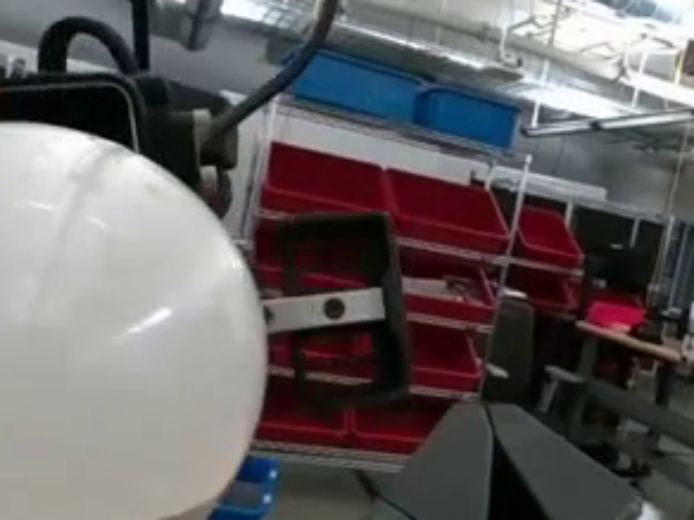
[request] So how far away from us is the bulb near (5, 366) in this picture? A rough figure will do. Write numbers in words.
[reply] Nine centimetres
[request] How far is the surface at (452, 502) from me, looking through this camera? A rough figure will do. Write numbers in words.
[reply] Seven centimetres
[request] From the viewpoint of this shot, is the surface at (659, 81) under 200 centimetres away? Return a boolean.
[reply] False
